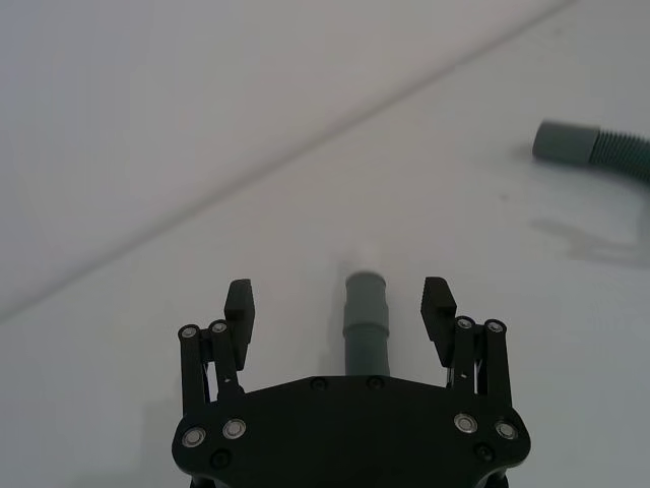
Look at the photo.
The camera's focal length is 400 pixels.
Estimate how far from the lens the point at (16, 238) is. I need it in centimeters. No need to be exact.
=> About 24 centimeters
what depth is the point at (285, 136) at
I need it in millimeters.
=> About 343 millimeters
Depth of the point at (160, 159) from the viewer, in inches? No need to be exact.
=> About 11 inches
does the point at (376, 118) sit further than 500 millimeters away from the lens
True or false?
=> False
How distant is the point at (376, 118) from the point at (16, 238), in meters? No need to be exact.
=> About 0.28 meters
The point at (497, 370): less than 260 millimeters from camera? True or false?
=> True
